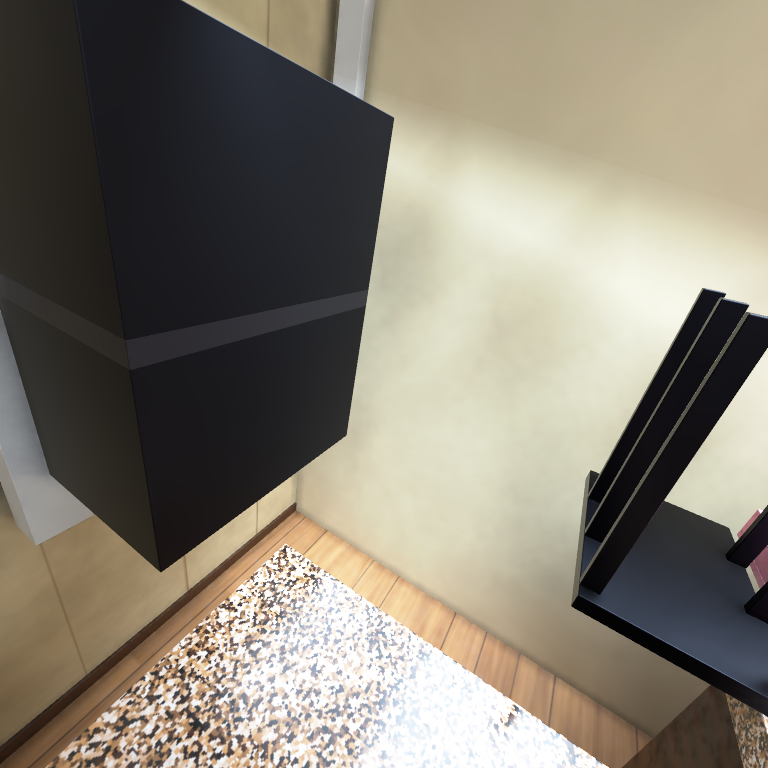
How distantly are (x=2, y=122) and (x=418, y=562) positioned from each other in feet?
5.229

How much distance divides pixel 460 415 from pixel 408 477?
0.350 meters

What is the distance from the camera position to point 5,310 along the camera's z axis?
554 mm

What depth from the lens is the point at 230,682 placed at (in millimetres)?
422

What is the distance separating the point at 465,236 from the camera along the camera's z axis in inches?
40.19

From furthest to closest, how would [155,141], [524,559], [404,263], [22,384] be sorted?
[524,559] → [404,263] → [22,384] → [155,141]

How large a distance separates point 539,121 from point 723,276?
525 millimetres

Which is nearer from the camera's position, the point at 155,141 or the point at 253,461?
the point at 155,141

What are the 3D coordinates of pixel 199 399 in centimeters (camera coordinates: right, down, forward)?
(-25.8, 2.2, 52.1)

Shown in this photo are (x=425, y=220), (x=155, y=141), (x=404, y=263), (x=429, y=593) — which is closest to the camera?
(x=155, y=141)

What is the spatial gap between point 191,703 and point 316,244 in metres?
0.618

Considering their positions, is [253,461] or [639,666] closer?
[253,461]

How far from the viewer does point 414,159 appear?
3.358ft

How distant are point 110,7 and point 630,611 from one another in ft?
2.978

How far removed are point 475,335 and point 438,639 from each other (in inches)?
44.75

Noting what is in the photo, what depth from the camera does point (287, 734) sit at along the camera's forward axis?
391 millimetres

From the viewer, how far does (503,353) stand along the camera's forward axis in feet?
3.512

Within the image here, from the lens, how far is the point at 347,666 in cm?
45.6

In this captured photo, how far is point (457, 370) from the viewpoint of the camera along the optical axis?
3.801 ft

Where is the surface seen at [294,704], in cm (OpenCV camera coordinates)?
(-9.9, 35.6, 41.4)

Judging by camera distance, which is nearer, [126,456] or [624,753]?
[126,456]

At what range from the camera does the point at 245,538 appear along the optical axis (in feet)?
5.065

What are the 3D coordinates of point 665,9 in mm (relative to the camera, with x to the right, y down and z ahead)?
(535, -712, 709)
